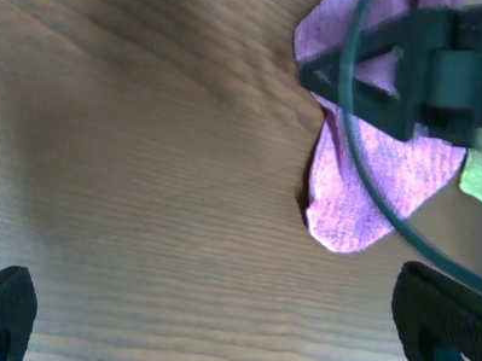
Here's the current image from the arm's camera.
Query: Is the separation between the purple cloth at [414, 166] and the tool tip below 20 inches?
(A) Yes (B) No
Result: A
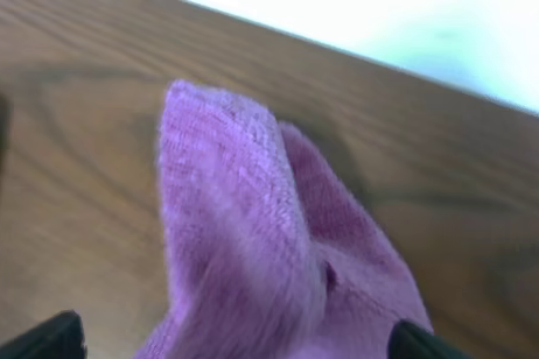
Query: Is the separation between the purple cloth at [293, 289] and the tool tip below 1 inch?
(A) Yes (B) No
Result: B
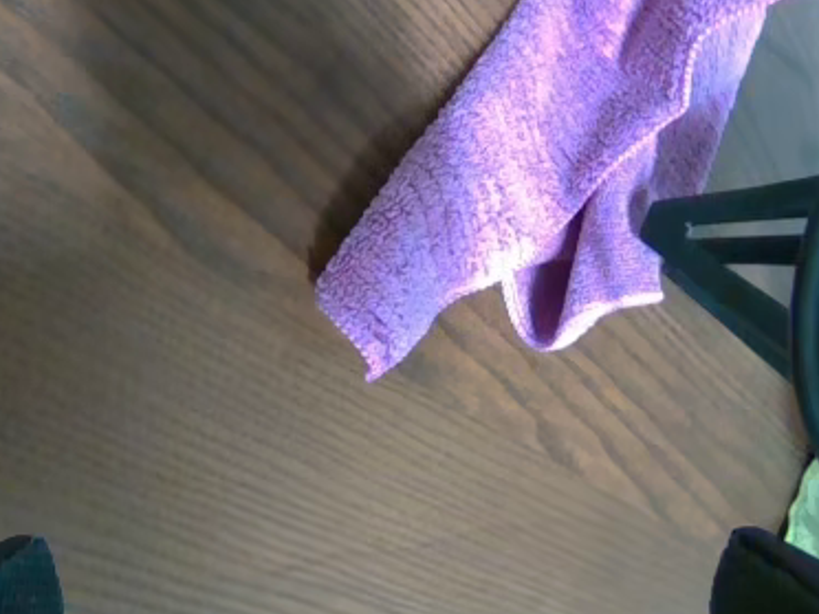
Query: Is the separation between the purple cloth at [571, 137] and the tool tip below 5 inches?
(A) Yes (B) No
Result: B
